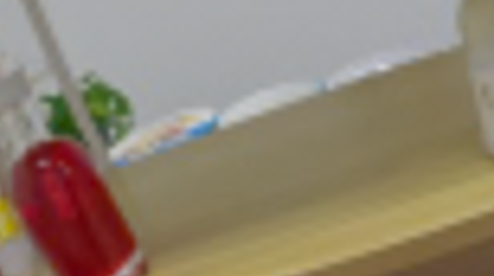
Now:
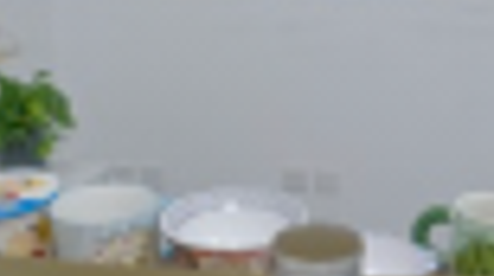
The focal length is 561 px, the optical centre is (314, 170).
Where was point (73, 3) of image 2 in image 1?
[76, 14]
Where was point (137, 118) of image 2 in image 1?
[177, 96]
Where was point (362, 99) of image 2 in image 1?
[379, 0]
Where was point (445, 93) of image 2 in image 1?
out of view
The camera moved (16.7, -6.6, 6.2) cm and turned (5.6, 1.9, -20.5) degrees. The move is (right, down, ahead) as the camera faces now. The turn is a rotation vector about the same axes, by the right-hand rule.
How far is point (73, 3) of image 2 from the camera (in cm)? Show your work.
Match in image 1: (76, 14)
Lens distortion: too large to triangulate
Estimated depth ≈ 187.1 cm
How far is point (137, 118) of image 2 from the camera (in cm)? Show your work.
Match in image 1: (177, 96)
Lens distortion: too large to triangulate
Estimated depth ≈ 199.2 cm
